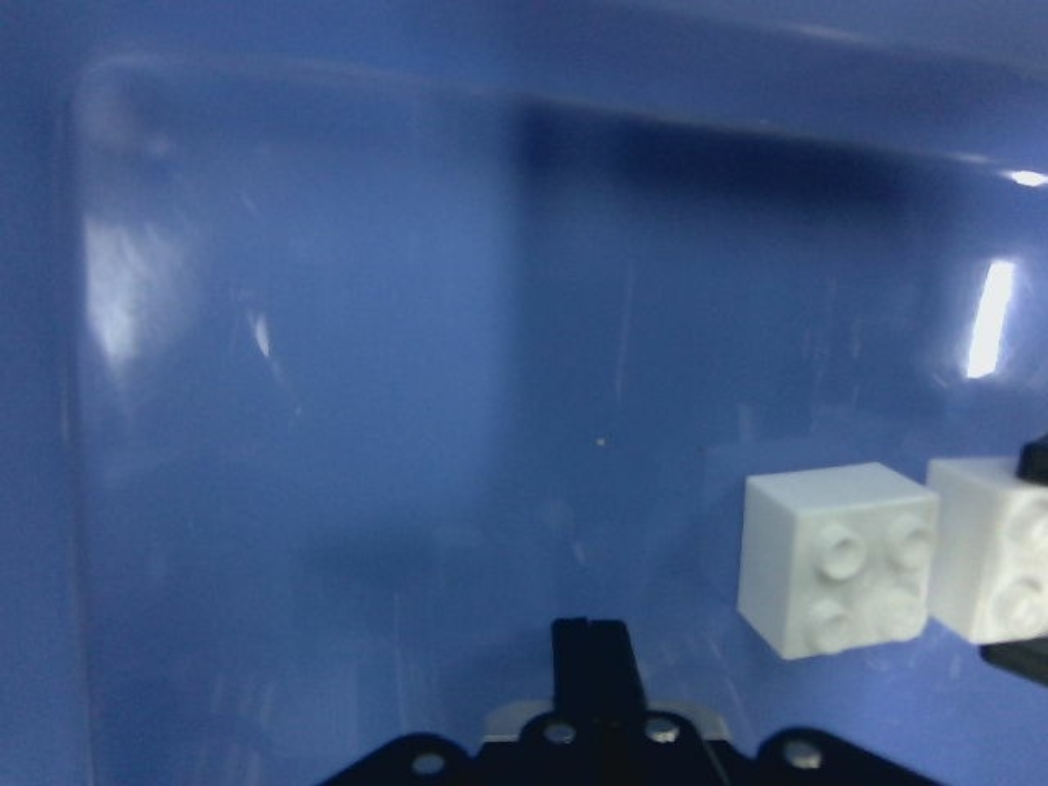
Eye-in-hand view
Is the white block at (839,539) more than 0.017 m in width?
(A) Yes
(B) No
A
